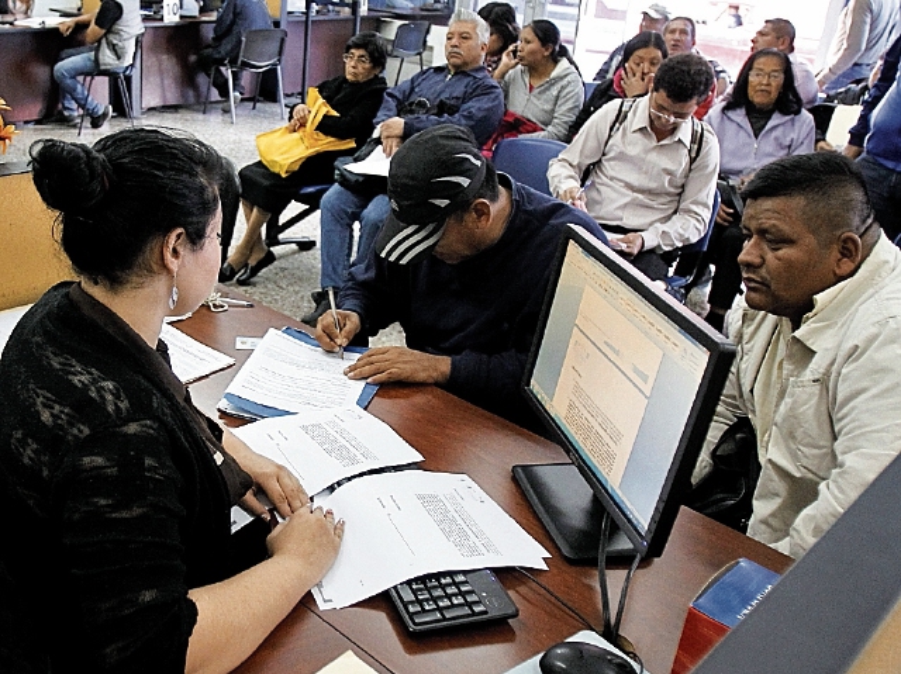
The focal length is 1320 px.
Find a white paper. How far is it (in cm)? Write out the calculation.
Position in the image: (417, 532)
Edge pixels: (341, 546), (515, 524)
Size in pixels = √((515 − 341)² + (546 − 524)²) = 175 px
Actual size ≈ 21.9 cm
Distance = focal length × actual size / size in pixels = 1320 × 21.9 / 175 = 165.2 cm
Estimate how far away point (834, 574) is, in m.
0.848
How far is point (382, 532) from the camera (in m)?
1.627
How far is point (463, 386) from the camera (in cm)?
206.3
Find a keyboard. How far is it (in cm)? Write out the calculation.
Position in the image: (452, 600)
Edge pixels: (394, 602), (510, 598)
Size in pixels = √((510 − 394)² + (602 − 598)²) = 116 px
Actual size ≈ 13.4 cm
Distance = focal length × actual size / size in pixels = 1320 × 13.4 / 116 = 152.5 cm
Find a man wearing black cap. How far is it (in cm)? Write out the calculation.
Position in the image: (454, 275)
Edge pixels: (439, 384), (470, 134)
Size in pixels = √((470 − 439)² + (384 − 134)²) = 252 px
Actual size ≈ 41.8 cm
Distance = focal length × actual size / size in pixels = 1320 × 41.8 / 252 = 219.0 cm
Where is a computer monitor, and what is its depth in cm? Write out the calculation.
Position in the image: (618, 401)
Edge pixels: (615, 255), (615, 553)
Size in pixels = 553 − 255 = 298 px
Actual size ≈ 36.1 cm
Distance = focal length × actual size / size in pixels = 1320 × 36.1 / 298 = 159.9 cm
